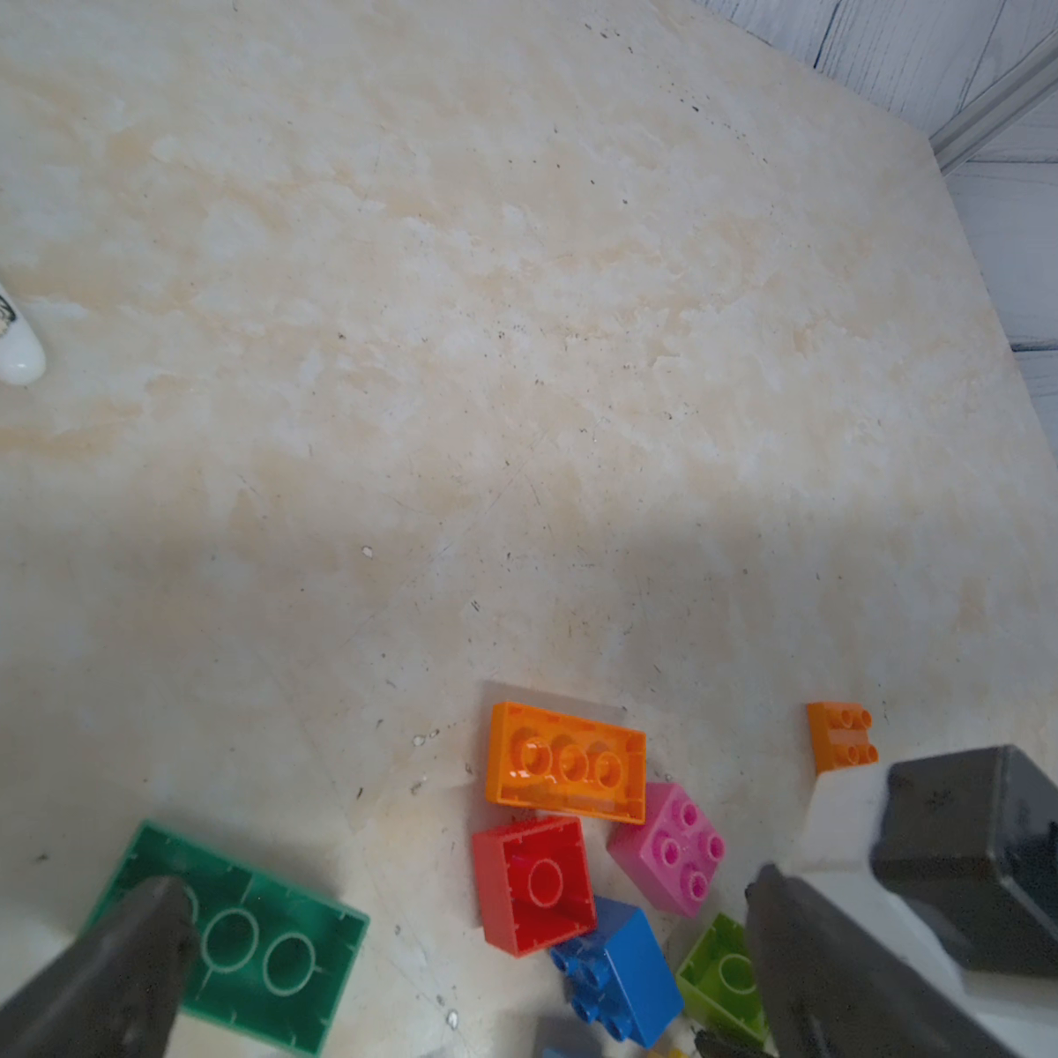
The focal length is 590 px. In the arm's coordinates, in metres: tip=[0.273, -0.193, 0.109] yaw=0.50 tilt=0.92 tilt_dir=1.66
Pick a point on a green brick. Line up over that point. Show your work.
Green brick: at (279, 938)
Spot straight below the gripper: (302, 849)
Offset right in the picture ≈ -0.009 m
Offset up in the picture ≈ -0.019 m
Picture right, in the arm's axes = (cos(yaw), sin(yaw)) = (cos(0.50), sin(0.50)) = (0.878, 0.479)
Picture up, in the arm's axes = (-sin(yaw), cos(yaw)) = (-0.479, 0.878)
Move = offset right × picture right + offset up × picture up = -0.009 × (0.878, 0.479) + (-0.019) × (-0.479, 0.878) = (0.001, -0.021) m
Goal = tip + move = (0.273, -0.193) + (0.001, -0.021) = (0.274, -0.214) m
Length of the move = √(0.001² + (-0.021)²) = 0.021 m
Already lined up (within 0.02 m)? 0.021 ≥ 0.02, so no
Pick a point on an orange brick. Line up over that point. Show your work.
Orange brick: at (561, 762)
Spot straight below the gripper: (302, 849)
Offset right in the picture ≈ 0.085 m
Offset up in the picture ≈ 0.023 m
Picture right, in the arm's axes = (cos(yaw), sin(yaw)) = (cos(0.50), sin(0.50)) = (0.878, 0.479)
Picture up, in the arm's axes = (-sin(yaw), cos(yaw)) = (-0.479, 0.878)
Move = offset right × picture right + offset up × picture up = 0.085 × (0.878, 0.479) + 0.023 × (-0.479, 0.878) = (0.064, 0.061) m
Goal = tip + move = (0.273, -0.193) + (0.064, 0.061) = (0.337, -0.132) m
Length of the move = √(0.064² + 0.061²) = 0.088 m
Already lined up (within 0.02 m)? 0.088 ≥ 0.02, so no
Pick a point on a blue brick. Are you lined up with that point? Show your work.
Blue brick: at (614, 964)
Spot straight below the gripper: (302, 849)
Offset right in the picture ≈ 0.089 m
Offset up in the picture ≈ -0.031 m
Picture right, in the arm's axes = (cos(yaw), sin(yaw)) = (cos(0.50), sin(0.50)) = (0.878, 0.479)
Picture up, in the arm's axes = (-sin(yaw), cos(yaw)) = (-0.479, 0.878)
Move = offset right × picture right + offset up × picture up = 0.089 × (0.878, 0.479) + (-0.031) × (-0.479, 0.878) = (0.093, 0.015) m
Goal = tip + move = (0.273, -0.193) + (0.093, 0.015) = (0.366, -0.178) m
Length of the move = √(0.093² + 0.015²) = 0.094 m
Lined up (within 0.02 m)? 0.094 ≥ 0.02, so no
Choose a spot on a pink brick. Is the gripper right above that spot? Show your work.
Pink brick: at (666, 853)
Spot straight below the gripper: (302, 849)
Offset right in the picture ≈ 0.126 m
Offset up in the picture ≈ -0.005 m
Picture right, in the arm's axes = (cos(yaw), sin(yaw)) = (cos(0.50), sin(0.50)) = (0.878, 0.479)
Picture up, in the arm's axes = (-sin(yaw), cos(yaw)) = (-0.479, 0.878)
Move = offset right × picture right + offset up × picture up = 0.126 × (0.878, 0.479) + (-0.005) × (-0.479, 0.878) = (0.113, 0.056) m
Goal = tip + move = (0.273, -0.193) + (0.113, 0.056) = (0.386, -0.137) m
Length of the move = √(0.113² + 0.056²) = 0.126 m
Lined up (within 0.02 m)? 0.126 ≥ 0.02, so no
